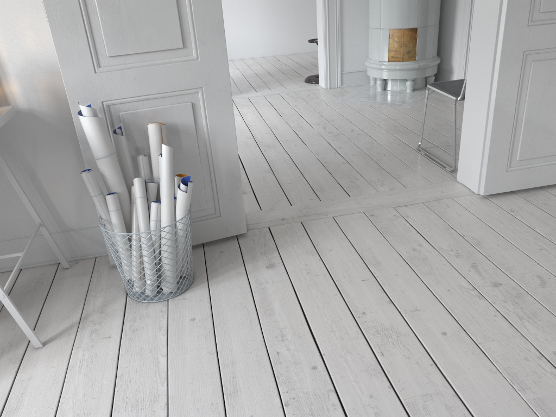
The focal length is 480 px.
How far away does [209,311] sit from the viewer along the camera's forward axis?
6.28 feet

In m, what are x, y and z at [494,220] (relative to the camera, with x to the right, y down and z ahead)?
(1.09, 0.07, 2.42)

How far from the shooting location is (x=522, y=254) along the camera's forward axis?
2.13 m

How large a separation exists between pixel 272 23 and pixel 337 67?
2.80 metres

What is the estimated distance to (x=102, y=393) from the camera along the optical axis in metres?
1.56

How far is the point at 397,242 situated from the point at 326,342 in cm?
77

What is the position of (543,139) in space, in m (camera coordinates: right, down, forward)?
(1.41, -0.36, 2.55)

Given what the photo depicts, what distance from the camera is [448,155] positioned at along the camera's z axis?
3277 millimetres

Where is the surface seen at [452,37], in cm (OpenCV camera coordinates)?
(177, -172, 490)

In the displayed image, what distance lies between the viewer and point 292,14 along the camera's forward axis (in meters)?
7.65

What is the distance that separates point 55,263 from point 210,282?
82cm

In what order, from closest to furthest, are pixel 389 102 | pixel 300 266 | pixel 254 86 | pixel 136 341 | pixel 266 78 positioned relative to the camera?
pixel 136 341, pixel 300 266, pixel 389 102, pixel 254 86, pixel 266 78

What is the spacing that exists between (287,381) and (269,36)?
699 centimetres

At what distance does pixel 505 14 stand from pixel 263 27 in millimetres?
5892

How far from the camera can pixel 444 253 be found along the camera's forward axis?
2177 mm

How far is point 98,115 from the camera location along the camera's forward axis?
6.46 ft

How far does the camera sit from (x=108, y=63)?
1.92 meters

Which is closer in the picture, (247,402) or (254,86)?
(247,402)

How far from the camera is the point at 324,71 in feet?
17.4

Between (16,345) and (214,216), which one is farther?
(214,216)

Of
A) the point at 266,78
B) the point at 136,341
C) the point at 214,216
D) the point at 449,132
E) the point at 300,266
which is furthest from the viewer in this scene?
the point at 266,78

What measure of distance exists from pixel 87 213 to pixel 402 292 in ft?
4.85

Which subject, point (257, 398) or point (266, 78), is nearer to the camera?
point (257, 398)
